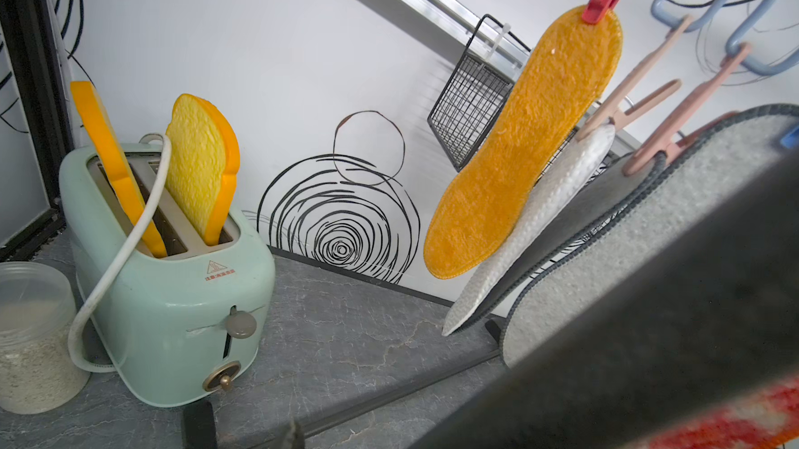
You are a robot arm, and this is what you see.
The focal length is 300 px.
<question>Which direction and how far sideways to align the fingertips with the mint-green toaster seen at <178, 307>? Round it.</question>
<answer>15 centimeters left</answer>
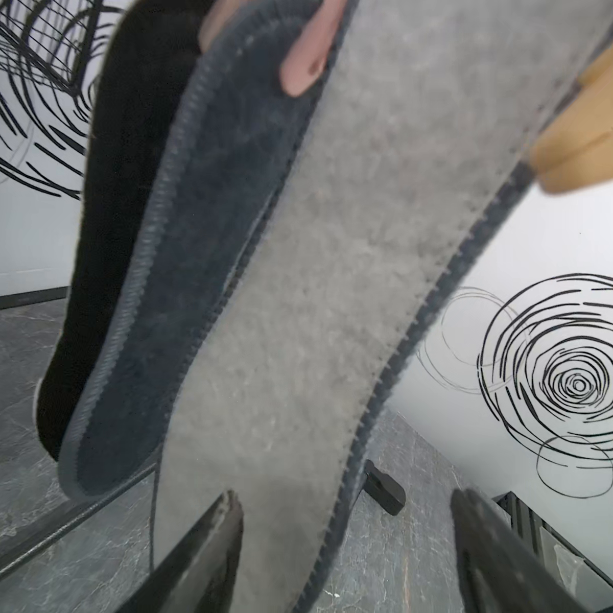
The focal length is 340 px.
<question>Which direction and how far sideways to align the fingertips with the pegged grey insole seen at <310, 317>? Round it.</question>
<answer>1 centimeter left</answer>
